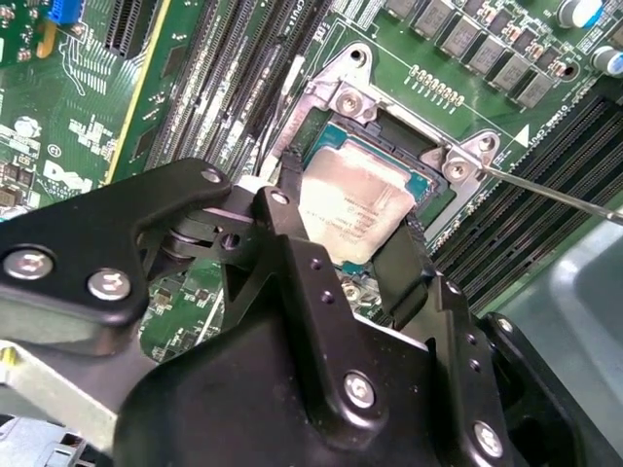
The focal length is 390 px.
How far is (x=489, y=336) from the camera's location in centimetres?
10.9

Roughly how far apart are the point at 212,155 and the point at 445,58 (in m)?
0.09

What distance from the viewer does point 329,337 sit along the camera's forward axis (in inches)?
2.73

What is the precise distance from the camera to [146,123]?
0.12m

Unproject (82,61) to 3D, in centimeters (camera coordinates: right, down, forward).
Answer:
(-7.8, -5.8, 13.0)

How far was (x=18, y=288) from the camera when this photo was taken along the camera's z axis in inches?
2.15

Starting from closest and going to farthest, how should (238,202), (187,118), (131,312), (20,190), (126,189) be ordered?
(131,312) → (126,189) → (238,202) → (187,118) → (20,190)

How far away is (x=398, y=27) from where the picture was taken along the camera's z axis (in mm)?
120

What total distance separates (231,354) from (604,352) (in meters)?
0.14

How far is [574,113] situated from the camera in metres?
0.13

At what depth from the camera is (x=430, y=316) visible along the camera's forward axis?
105mm

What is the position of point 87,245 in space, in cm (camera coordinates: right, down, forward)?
(-3.9, 0.2, 6.7)

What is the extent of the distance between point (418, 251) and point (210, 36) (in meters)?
0.10

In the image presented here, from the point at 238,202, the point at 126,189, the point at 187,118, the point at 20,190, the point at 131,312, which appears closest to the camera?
the point at 131,312

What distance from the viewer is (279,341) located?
7.2 centimetres

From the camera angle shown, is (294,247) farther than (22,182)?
No

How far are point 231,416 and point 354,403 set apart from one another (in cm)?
1.9

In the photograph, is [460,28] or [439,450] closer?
[439,450]

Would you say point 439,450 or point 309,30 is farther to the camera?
point 309,30

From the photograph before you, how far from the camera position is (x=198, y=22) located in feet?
0.39

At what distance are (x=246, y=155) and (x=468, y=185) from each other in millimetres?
85

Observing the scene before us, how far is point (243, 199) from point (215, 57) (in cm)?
5.1

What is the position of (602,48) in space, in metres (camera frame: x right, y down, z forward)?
(0.092, -0.058, 0.120)
